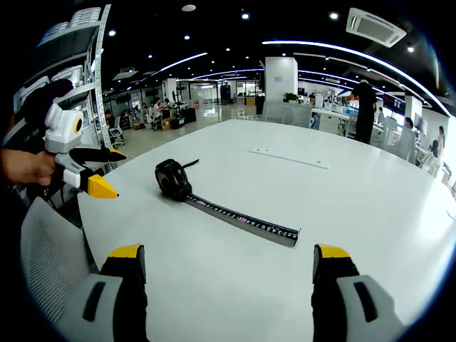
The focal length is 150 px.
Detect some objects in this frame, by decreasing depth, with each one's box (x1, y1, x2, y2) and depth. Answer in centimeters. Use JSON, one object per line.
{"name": "grey mesh chair", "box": [152, 112, 162, 130], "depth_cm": 467.1}
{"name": "cardboard box", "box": [161, 117, 175, 131], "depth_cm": 450.7}
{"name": "grey mesh chair", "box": [108, 116, 125, 148], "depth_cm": 332.3}
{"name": "green potted plant", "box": [283, 93, 299, 103], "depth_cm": 331.7}
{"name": "grey mesh chair", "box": [345, 113, 358, 139], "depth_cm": 218.5}
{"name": "grey mesh chair", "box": [261, 101, 285, 123], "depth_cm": 117.3}
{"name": "grey mesh chair", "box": [283, 103, 312, 128], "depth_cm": 106.2}
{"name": "white ruler", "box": [249, 148, 329, 170], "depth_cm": 46.8}
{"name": "black tape measure", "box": [155, 159, 299, 247], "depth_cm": 29.9}

